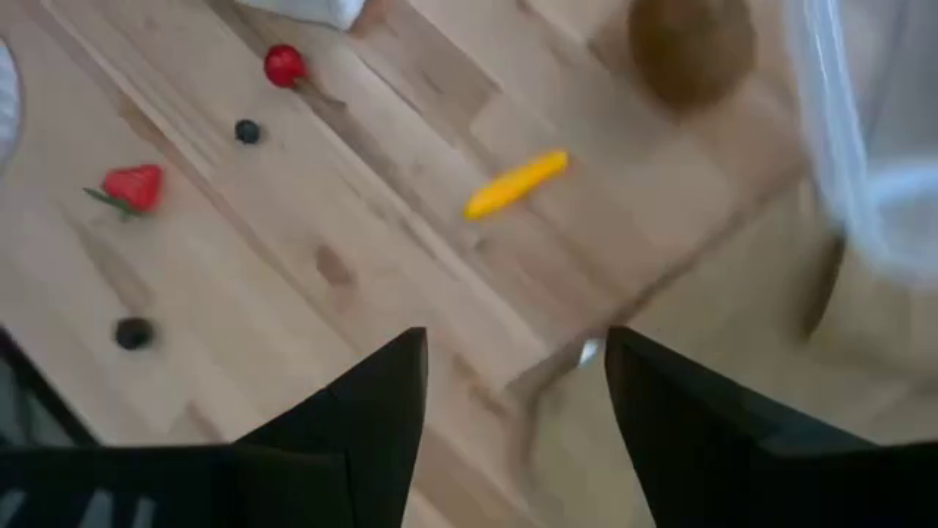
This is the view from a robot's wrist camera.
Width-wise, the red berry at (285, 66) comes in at 2.3 centimeters.
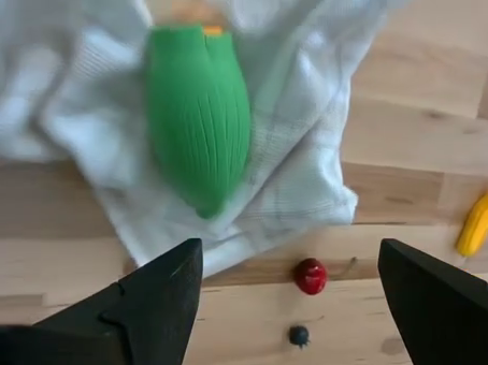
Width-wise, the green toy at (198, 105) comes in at 4.6 centimeters.
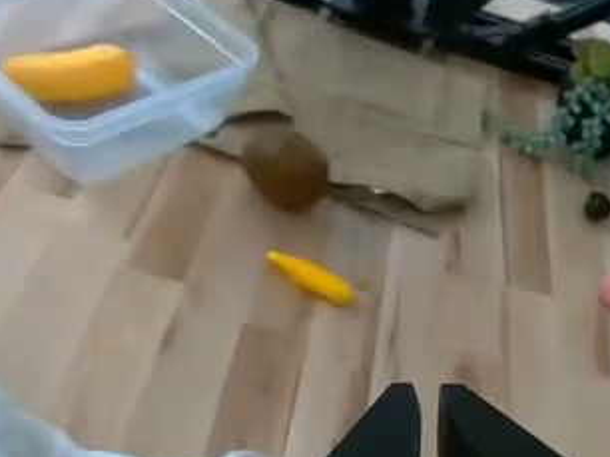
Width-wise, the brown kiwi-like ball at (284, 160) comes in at 6.6 centimeters.
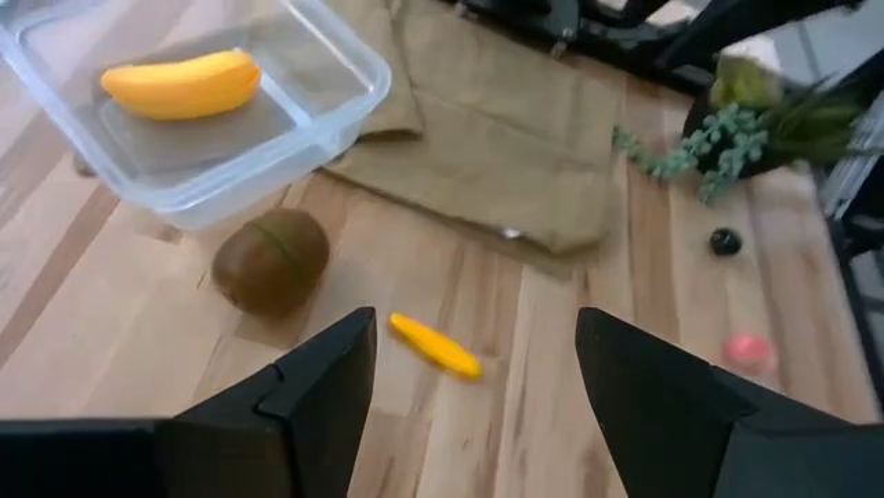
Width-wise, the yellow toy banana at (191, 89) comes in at 3.5 centimeters.
